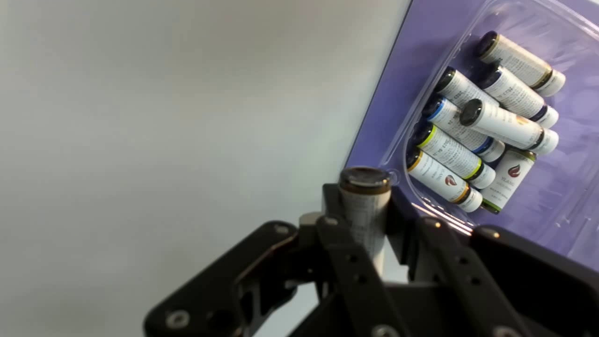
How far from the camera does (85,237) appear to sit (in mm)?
324

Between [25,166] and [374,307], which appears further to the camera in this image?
[25,166]

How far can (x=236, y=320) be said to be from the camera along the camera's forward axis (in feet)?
0.278

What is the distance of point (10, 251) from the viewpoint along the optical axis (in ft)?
1.057

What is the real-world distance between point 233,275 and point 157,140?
249mm

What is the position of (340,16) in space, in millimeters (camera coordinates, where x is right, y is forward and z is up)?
(34, 301, 135)

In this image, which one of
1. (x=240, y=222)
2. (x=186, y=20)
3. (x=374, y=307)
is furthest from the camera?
(x=240, y=222)

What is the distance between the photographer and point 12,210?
316 millimetres

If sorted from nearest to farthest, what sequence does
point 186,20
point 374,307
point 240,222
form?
point 374,307, point 186,20, point 240,222

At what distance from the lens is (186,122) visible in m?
0.309

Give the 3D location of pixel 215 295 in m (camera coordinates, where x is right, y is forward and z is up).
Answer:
(-0.022, 0.089, -0.032)

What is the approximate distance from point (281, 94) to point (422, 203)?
6.60 inches

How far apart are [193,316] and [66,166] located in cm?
29.8

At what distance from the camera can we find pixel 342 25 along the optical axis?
0.991ft

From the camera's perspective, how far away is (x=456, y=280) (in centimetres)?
9.0

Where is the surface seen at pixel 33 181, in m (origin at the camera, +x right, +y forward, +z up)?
(-0.243, 0.312, -0.010)

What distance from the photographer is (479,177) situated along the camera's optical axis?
1.014ft

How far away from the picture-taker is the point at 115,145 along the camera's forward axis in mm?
310

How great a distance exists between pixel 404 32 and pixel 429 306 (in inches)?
10.79

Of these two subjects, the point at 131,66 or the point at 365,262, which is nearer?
the point at 365,262

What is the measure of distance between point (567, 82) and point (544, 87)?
3.1cm

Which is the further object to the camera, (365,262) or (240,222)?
(240,222)

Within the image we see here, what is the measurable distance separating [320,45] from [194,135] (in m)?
0.139
